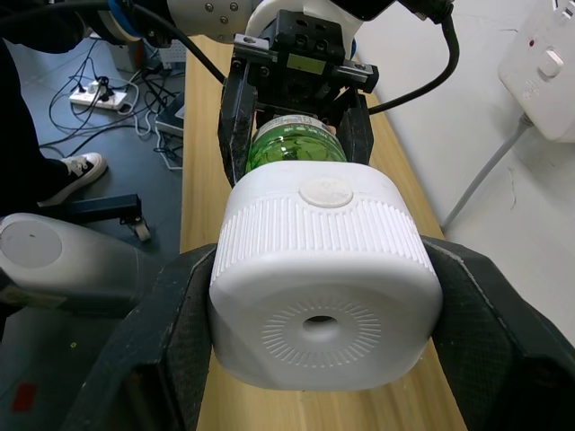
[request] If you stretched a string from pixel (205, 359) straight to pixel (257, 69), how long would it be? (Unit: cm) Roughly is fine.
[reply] 15 centimeters
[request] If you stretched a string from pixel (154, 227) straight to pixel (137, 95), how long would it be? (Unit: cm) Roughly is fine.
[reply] 68 centimeters
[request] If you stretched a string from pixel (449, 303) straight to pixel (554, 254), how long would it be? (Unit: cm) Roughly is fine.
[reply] 26 centimeters
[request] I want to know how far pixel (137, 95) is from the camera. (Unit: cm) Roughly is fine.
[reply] 146 centimeters
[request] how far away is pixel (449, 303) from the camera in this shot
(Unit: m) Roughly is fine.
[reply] 0.08 meters
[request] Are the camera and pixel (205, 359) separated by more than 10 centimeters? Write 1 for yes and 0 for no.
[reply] 0
